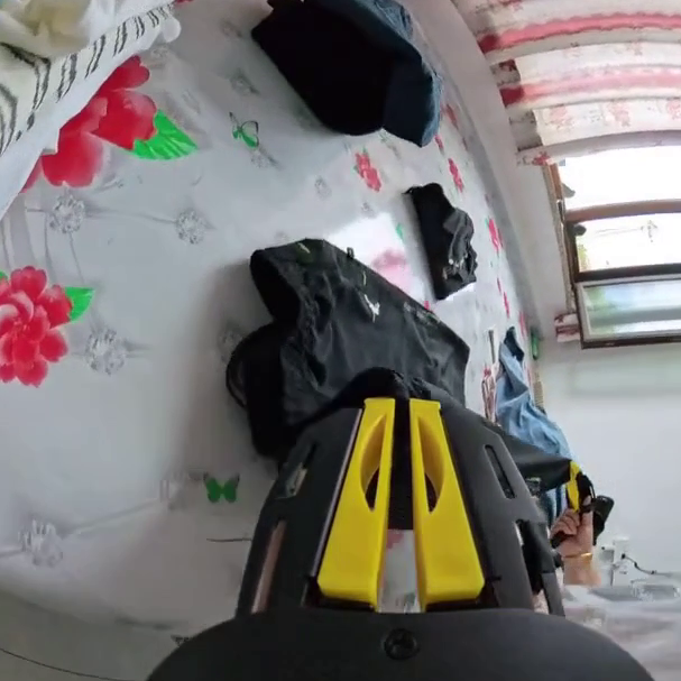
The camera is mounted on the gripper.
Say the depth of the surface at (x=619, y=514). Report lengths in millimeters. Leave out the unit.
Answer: 1470
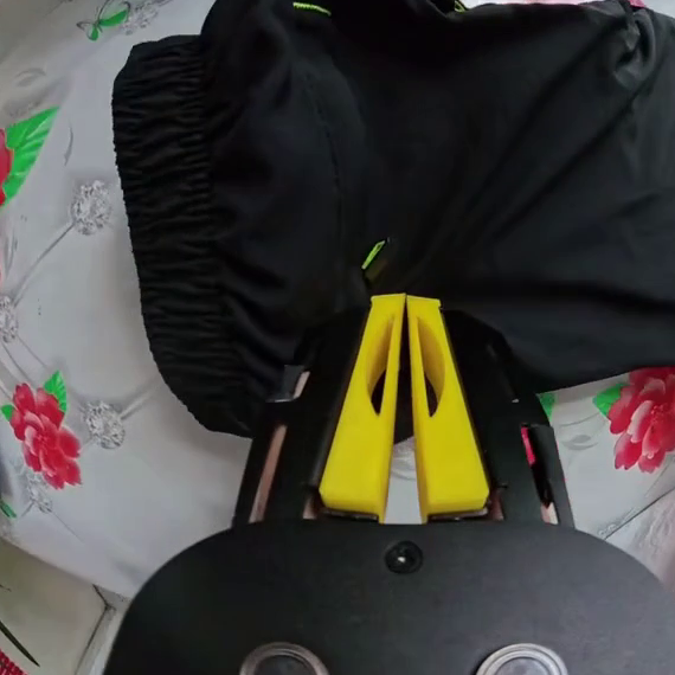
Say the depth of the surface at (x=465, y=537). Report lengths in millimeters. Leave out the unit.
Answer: 50
